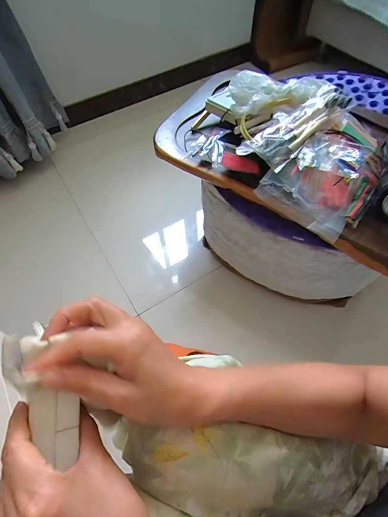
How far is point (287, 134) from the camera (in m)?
0.52
